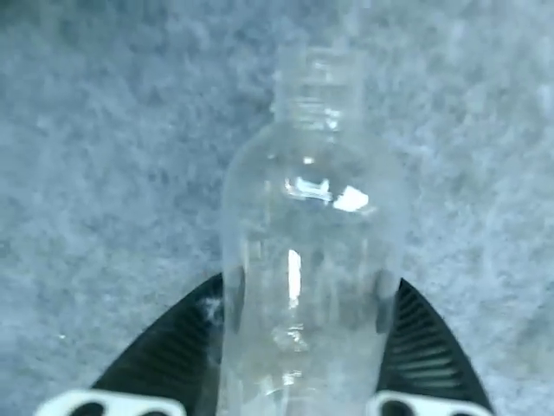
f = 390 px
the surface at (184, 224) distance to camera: 114 millimeters.
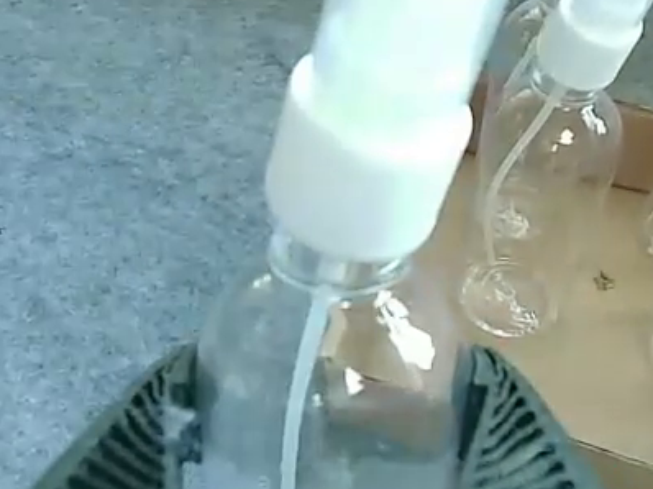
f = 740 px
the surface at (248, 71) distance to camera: 384 millimeters.
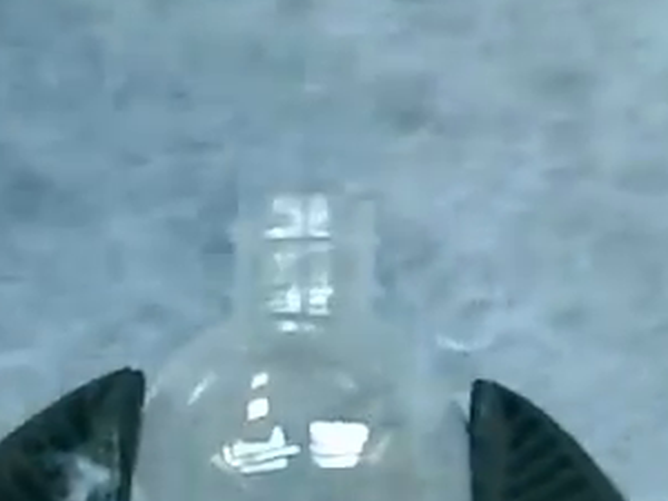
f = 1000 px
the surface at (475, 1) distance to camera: 124 millimeters.
